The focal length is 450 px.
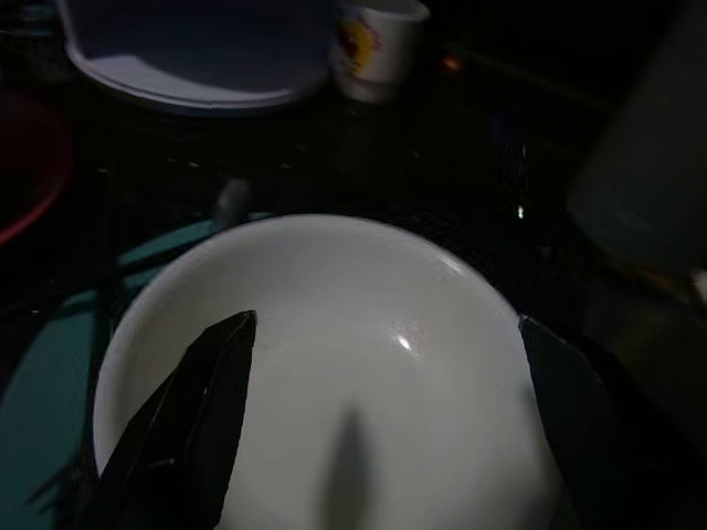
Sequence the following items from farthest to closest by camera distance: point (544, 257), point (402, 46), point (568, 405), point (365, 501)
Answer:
point (402, 46) → point (544, 257) → point (365, 501) → point (568, 405)

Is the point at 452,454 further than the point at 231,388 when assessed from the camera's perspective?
Yes

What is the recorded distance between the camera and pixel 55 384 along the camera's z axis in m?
0.175

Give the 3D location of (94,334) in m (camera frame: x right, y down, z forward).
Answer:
(-0.111, 0.035, 0.192)

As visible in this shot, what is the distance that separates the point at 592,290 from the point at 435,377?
160mm

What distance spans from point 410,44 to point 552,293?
24.2 cm

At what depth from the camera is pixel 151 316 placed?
6.08 inches

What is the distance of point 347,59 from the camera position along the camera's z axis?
15.47 inches

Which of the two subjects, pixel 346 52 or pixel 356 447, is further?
pixel 346 52

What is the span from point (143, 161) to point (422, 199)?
0.643 feet

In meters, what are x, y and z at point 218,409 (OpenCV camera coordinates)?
(-0.023, 0.027, 0.078)

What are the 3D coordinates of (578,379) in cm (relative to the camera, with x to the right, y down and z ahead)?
(4.3, 2.3, 8.2)

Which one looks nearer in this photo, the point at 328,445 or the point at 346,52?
the point at 328,445

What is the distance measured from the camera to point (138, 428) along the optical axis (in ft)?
0.227

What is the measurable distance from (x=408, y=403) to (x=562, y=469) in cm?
11.7

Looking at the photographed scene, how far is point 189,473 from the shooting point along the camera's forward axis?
0.213 ft

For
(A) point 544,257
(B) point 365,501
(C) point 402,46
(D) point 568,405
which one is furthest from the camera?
(C) point 402,46

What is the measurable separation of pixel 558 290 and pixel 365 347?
0.147 metres

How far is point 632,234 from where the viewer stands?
0.296 meters

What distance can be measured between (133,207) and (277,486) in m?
0.189

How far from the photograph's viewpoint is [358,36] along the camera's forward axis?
0.376 m

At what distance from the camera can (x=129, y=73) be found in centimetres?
35.0

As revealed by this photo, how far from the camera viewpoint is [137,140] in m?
0.318
